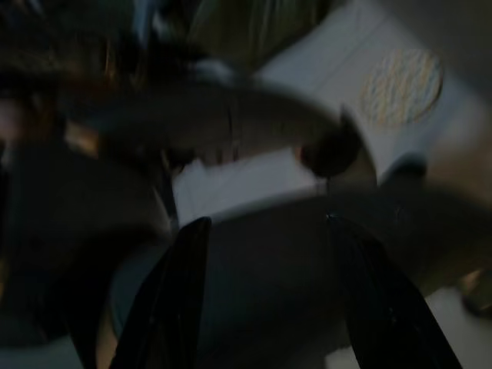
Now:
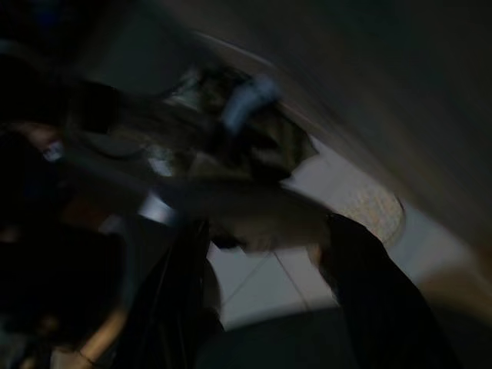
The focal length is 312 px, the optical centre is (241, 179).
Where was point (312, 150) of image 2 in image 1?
[342, 1]
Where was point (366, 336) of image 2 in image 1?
on the gripper
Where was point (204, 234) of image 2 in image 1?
on the gripper
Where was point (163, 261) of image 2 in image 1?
on the gripper
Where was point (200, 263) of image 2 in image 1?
on the gripper
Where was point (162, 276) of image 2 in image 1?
on the gripper
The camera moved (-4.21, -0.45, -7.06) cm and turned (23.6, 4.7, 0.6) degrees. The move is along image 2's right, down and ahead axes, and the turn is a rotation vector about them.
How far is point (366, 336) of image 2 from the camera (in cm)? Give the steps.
Match in image 1: it moves with the camera, so can't triangulate
Depth: about 7.7 cm
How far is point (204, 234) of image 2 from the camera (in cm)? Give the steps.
Match in image 1: it moves with the camera, so can't triangulate
Depth: about 10.5 cm
